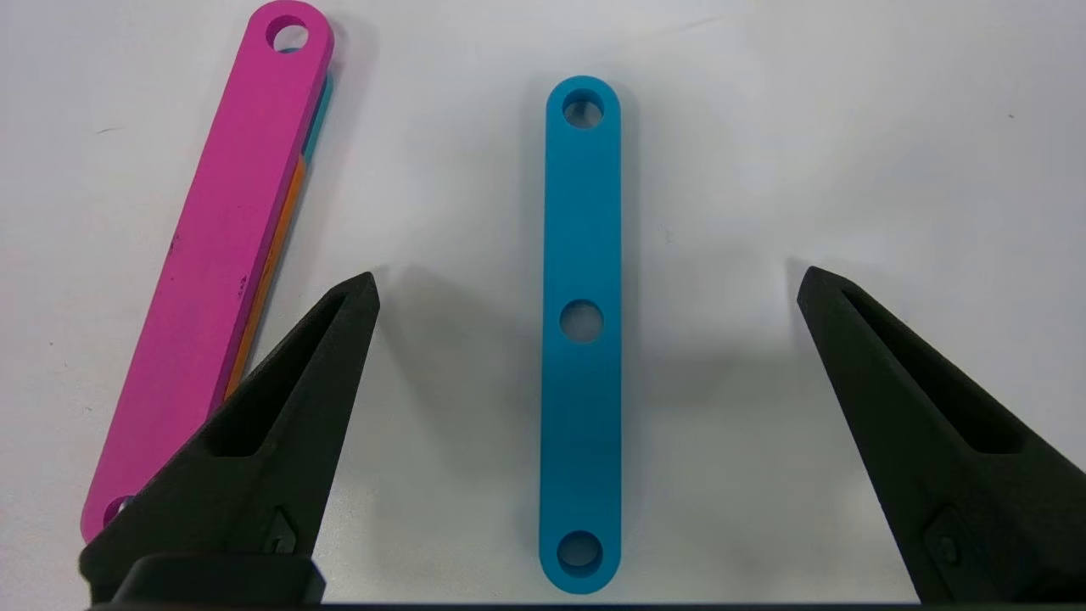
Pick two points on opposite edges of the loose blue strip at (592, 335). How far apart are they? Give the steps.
Physical span: about 1.8 cm
Edge pixels: (542, 335), (622, 335)
Span in pixels = 622 - 542 = 80 px
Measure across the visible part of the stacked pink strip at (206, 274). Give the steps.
Physical span: about 2.2 cm
Edge pixels: (165, 261), (255, 291)
Span in pixels = sqrt((255 - 165)^2 + (291 - 261)^2) = 95 px
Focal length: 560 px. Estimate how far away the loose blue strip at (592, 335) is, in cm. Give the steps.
Depth = focal length * physical span / span in pixels = 560 * 1.8 / 80 = 12.6 cm
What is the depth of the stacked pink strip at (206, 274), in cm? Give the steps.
Depth = focal length * physical span / span in pixels = 560 * 2.2 / 95 = 13.0 cm
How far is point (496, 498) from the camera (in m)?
0.13
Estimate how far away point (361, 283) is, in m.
0.12
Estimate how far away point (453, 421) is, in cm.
13.3
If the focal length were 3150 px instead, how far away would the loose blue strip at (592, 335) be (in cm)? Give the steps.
Depth = focal length * physical span / span in pixels = 3150 * 1.8 / 80 = 70.9 cm
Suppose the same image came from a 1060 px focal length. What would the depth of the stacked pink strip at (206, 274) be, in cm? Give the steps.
Depth = focal length * physical span / span in pixels = 1060 * 2.2 / 95 = 24.5 cm
